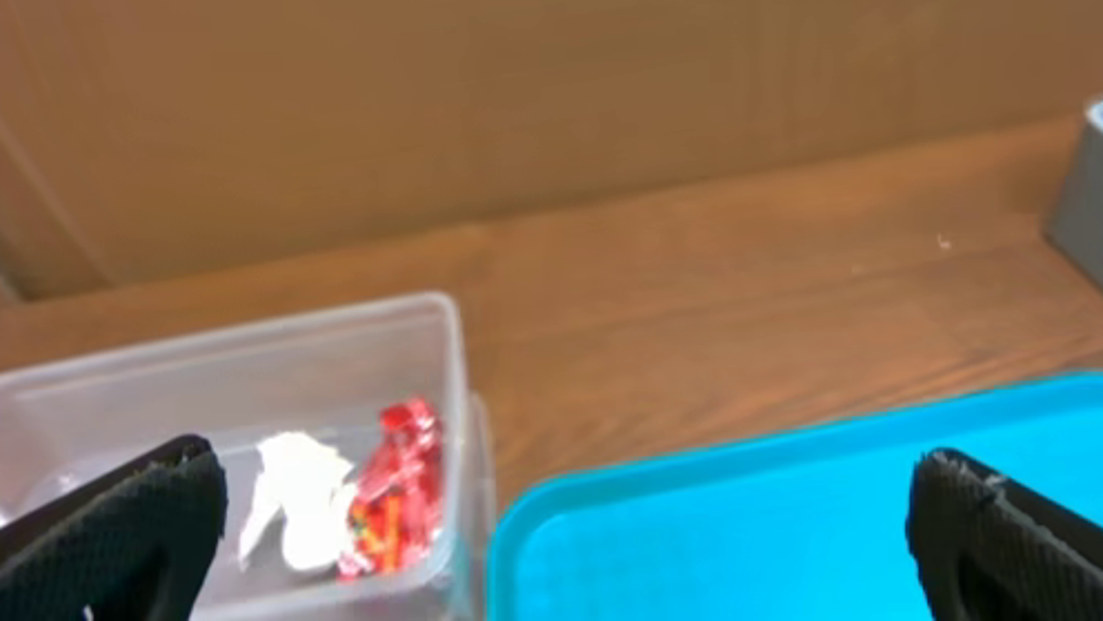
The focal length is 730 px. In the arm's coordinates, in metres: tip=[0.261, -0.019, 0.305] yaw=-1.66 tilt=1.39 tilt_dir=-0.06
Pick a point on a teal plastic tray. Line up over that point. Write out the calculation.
Teal plastic tray: at (748, 530)
Spot straight below the gripper: below the picture
Error right in the picture: about 0.059 m
Error up in the picture: about 0.165 m
Picture right, in the arm's axes = (cos(yaw), sin(yaw)) = (cos(-1.66), sin(-1.66)) = (-0.089, -0.996)
Picture up, in the arm's axes = (-sin(yaw), cos(yaw)) = (0.996, -0.089)
Move = error right * picture right + error up * picture up = 0.059 * (-0.089, -0.996) + 0.165 * (0.996, -0.089) = (0.159, -0.073) m
Goal = tip + move = (0.261, -0.019) + (0.159, -0.073) = (0.420, -0.092) m
Length of the move = sqrt(0.159^2 + (-0.073)^2) = 0.175 m
Lined up to begin with (within 0.02 m)? 0.175 >= 0.02, so no
